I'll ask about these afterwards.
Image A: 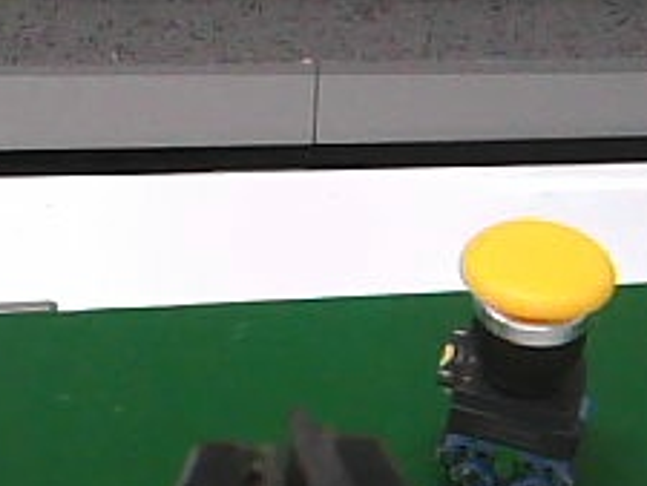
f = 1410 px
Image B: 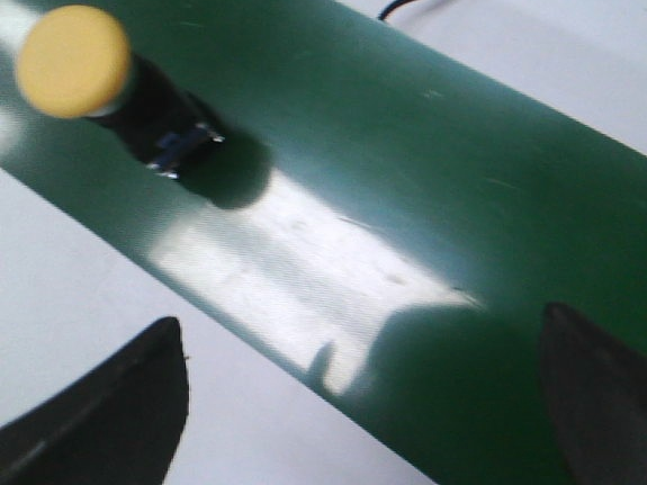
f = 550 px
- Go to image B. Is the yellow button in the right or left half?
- left
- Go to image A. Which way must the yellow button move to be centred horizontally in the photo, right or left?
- left
